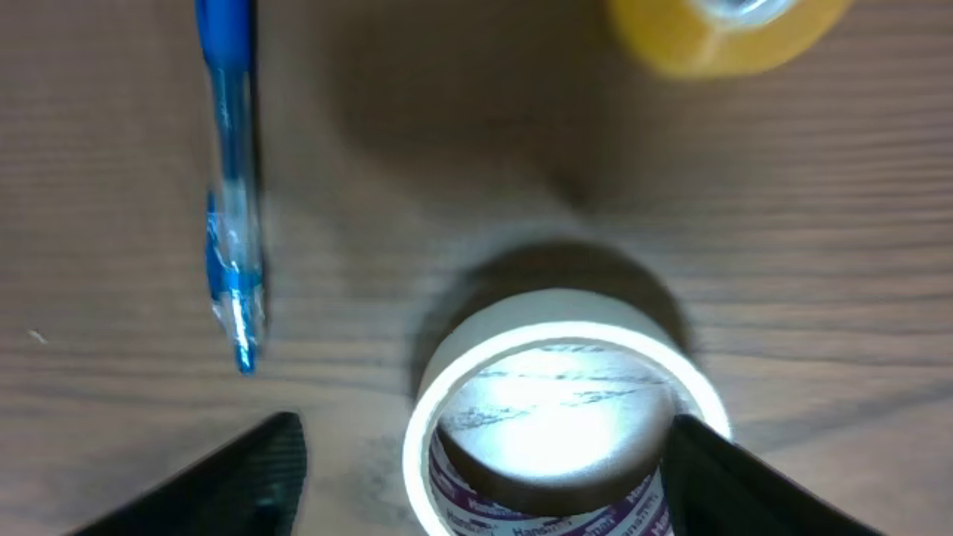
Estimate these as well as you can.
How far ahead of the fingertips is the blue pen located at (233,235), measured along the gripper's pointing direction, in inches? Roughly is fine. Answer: The blue pen located at (233,235) is 2 in ahead.
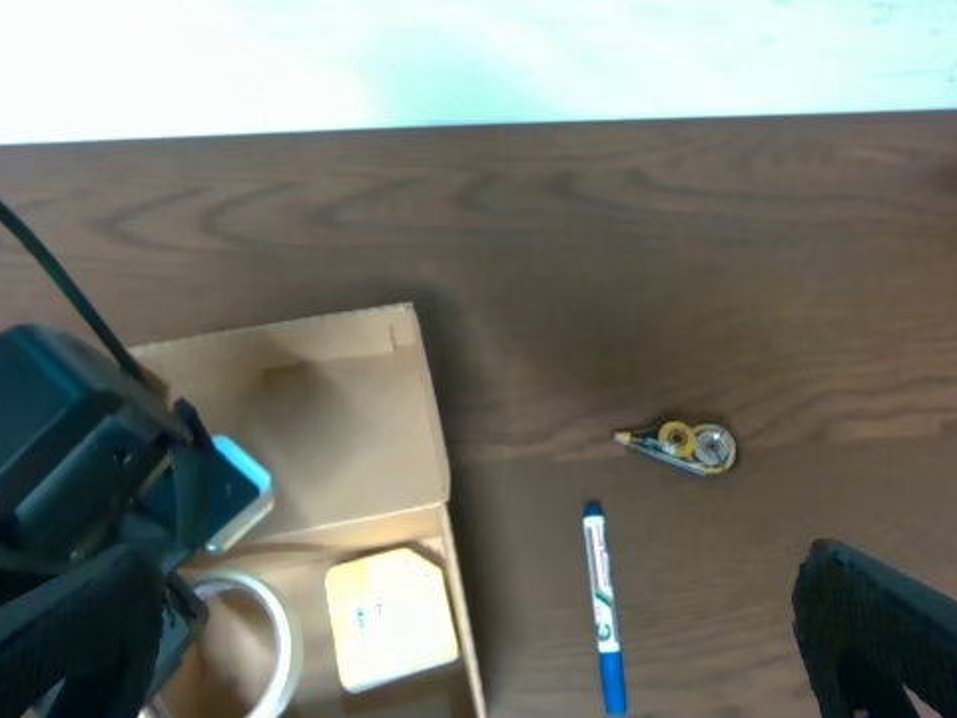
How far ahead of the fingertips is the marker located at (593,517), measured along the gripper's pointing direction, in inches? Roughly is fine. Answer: The marker located at (593,517) is 12 in ahead.
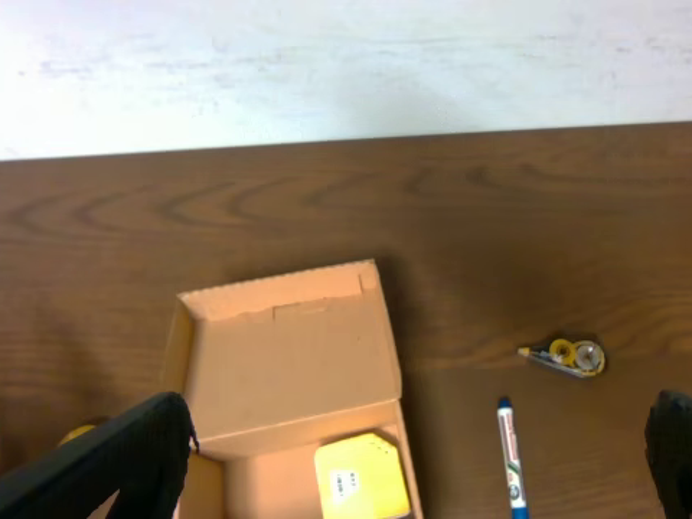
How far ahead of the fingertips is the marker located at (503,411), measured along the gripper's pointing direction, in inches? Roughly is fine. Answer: The marker located at (503,411) is 12 in ahead.
